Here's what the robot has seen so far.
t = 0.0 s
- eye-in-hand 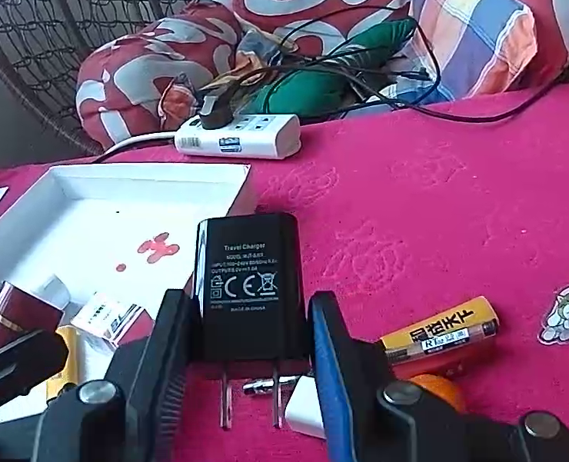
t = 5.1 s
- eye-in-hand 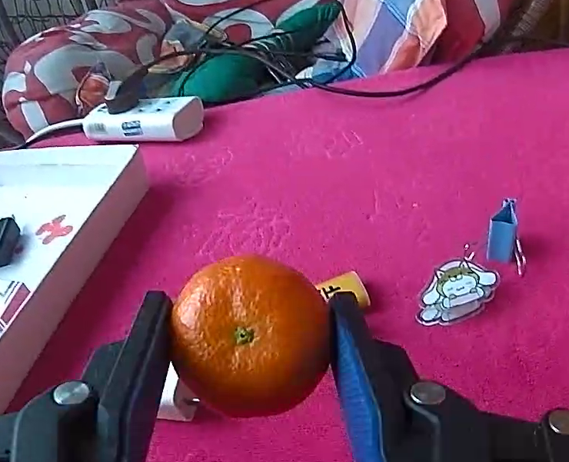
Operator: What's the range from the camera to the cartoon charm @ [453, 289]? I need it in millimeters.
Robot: 213mm
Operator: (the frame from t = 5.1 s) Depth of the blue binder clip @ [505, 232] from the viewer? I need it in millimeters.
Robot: 222mm
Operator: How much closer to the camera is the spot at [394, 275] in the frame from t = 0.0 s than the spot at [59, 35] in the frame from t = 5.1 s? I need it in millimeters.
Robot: 250mm
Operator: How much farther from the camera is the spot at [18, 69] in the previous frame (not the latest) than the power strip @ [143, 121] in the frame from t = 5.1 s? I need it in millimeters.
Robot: 122mm
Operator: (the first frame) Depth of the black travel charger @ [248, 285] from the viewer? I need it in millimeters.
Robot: 119mm
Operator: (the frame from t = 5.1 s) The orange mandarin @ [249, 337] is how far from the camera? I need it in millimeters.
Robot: 102mm
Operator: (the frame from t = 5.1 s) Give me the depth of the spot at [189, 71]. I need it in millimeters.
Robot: 551mm
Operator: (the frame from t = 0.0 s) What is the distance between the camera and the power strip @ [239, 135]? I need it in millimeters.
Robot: 418mm
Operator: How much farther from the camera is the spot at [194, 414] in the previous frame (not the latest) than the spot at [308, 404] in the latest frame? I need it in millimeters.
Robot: 42mm
